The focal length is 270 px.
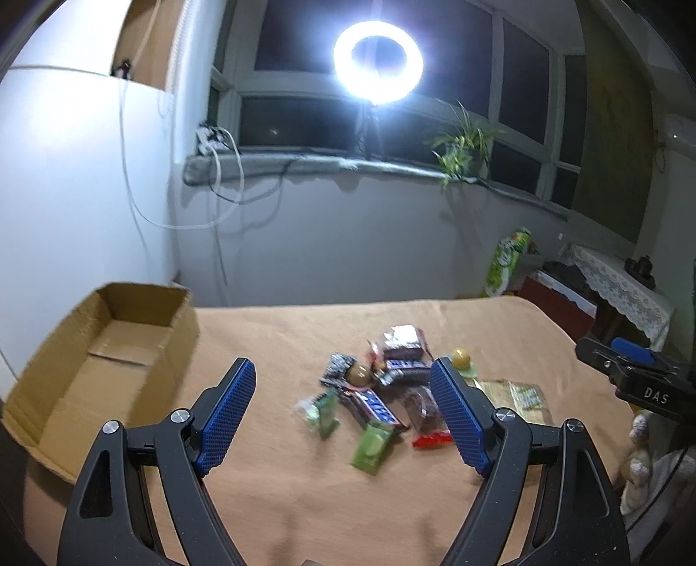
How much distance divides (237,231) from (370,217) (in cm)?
38.3

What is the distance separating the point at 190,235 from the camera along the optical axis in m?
0.672

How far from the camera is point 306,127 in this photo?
123.4cm

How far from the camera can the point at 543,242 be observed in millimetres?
930

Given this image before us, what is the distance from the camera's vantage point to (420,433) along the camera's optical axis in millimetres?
222

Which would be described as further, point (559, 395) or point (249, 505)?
point (559, 395)

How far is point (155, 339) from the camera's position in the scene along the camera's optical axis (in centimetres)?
27.9

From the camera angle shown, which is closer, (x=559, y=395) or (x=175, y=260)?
(x=559, y=395)

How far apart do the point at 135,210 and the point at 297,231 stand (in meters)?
0.439

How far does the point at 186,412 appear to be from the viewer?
2.74 inches

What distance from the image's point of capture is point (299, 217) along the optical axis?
71.6cm

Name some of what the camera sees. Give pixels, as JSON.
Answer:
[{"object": "cardboard box", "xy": [109, 344]}]

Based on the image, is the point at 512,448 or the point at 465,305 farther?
the point at 465,305

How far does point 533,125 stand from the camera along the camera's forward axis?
131.4 centimetres

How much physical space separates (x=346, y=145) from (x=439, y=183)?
0.798 m

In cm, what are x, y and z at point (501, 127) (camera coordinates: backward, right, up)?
(-132.0, 106.8, 108.4)

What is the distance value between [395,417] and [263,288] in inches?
25.87

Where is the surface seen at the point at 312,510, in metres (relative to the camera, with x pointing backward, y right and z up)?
(-0.152, -0.023, -0.169)
